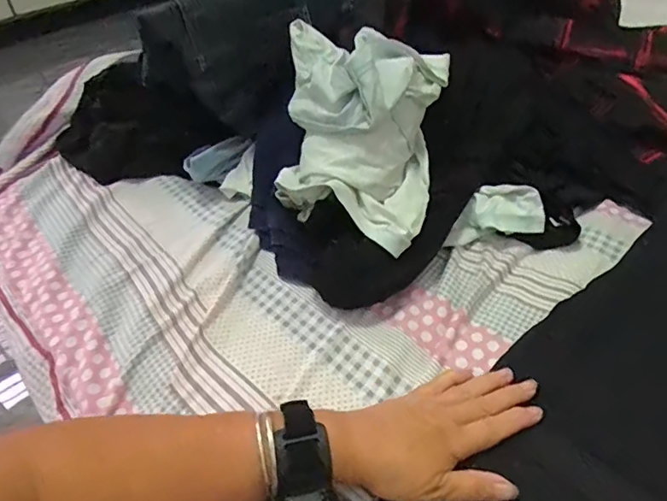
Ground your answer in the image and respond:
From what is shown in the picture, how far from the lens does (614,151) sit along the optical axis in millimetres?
577

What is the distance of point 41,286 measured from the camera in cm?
54.0

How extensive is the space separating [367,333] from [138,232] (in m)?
0.31

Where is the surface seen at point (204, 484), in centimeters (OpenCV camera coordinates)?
(-7.9, 14.4, 31.0)

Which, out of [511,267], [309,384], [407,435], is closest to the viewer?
[407,435]

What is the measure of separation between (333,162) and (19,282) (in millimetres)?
371

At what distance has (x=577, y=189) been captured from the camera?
57.1 cm

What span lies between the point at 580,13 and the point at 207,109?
0.46 m

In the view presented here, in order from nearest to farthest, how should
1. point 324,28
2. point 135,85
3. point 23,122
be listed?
point 324,28 < point 135,85 < point 23,122

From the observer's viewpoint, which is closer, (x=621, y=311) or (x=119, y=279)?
(x=621, y=311)

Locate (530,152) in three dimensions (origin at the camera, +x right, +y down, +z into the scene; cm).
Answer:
(22.8, -11.3, 58.3)

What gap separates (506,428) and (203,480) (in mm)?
221

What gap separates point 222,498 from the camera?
317mm

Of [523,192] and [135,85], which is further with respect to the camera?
[135,85]

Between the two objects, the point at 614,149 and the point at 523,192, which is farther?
the point at 614,149

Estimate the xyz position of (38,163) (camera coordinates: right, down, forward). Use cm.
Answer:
(-42.0, -12.4, 71.9)

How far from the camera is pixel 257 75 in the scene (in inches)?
23.79

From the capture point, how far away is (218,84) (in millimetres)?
606

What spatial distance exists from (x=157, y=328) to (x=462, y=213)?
32.9 centimetres

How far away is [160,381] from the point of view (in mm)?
437

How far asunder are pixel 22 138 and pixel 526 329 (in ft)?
2.51

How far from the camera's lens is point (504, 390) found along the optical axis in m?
0.40

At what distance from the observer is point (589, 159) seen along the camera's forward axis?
0.58 meters
